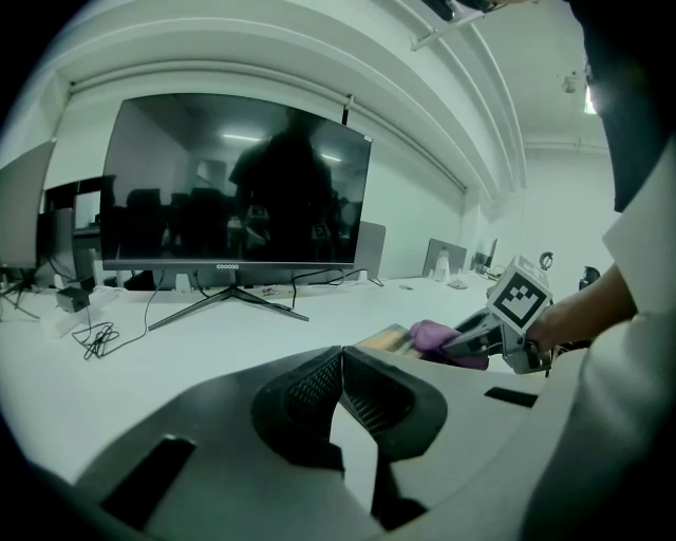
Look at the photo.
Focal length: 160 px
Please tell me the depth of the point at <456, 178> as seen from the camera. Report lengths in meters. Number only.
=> 1.383
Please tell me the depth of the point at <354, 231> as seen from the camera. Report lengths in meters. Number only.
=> 0.407
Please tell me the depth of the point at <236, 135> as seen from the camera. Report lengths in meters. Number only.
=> 0.215
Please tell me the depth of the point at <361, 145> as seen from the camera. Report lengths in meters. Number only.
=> 0.342
